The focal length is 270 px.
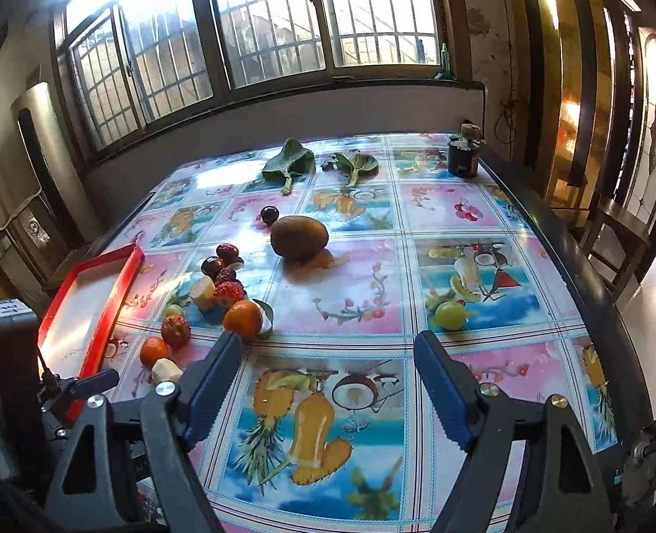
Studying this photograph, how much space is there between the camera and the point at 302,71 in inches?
46.63

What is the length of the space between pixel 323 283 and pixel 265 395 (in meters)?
0.124

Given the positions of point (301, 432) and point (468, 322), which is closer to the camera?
point (301, 432)

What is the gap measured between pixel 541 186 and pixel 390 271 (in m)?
1.279

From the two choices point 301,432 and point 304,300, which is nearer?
point 301,432

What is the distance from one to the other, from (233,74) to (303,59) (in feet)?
1.308

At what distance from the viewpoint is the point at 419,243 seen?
11.36 inches

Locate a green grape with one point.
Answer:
(450, 314)

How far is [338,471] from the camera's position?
0.137m

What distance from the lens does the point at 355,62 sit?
3.652 feet

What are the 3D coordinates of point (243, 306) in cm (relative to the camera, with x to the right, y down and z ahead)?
(-7.0, 3.3, 21.6)

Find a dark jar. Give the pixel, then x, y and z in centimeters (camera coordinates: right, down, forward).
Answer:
[463,156], at (22.3, -17.9, 37.5)

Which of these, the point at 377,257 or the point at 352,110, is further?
the point at 352,110

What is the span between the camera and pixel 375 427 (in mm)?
157

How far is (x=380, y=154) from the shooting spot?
0.484m

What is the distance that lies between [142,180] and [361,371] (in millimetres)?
1823

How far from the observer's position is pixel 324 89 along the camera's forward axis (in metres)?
1.061

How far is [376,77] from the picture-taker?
1069mm

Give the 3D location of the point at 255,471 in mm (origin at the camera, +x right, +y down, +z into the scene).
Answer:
(-49, 140, 140)
